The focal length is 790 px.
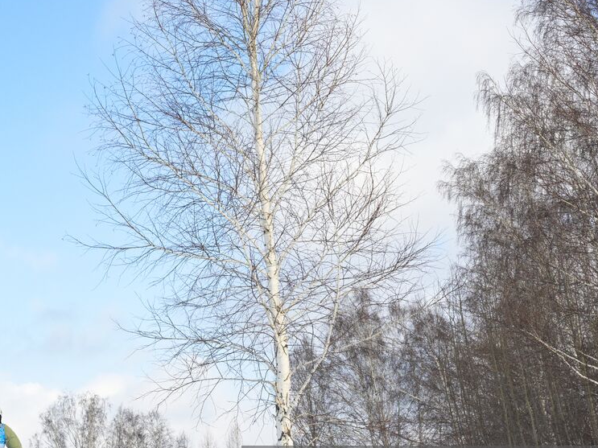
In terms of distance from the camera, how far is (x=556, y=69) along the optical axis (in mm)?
14119

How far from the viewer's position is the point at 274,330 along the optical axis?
9330mm

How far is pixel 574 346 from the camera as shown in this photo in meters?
20.1

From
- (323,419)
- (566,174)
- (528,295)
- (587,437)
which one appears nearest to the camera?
(323,419)

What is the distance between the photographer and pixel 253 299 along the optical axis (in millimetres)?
9500

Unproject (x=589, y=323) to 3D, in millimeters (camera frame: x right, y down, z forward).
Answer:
(6543, 2282, 18999)

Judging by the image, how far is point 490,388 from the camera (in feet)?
86.7

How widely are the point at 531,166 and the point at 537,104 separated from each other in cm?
109

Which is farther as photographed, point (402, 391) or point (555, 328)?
point (402, 391)

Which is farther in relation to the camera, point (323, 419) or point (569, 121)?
point (569, 121)

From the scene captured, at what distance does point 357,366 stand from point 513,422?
24.7 ft

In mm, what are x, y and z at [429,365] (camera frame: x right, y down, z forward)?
(4357, 4811, 27601)

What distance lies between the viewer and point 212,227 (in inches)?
379

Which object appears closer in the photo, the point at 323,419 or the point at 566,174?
the point at 323,419

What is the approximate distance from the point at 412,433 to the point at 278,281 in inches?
601

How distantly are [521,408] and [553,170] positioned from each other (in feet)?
46.1

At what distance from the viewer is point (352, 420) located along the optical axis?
31.4 ft

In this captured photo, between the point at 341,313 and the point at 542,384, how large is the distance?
1623 cm

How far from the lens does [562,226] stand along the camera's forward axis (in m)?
14.8

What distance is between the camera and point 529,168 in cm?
1477

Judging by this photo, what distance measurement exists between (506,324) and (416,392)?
9.00 metres

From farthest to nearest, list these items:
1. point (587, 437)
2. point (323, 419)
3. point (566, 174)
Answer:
point (587, 437) > point (566, 174) > point (323, 419)

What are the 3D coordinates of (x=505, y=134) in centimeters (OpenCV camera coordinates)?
(562, -245, 2278)
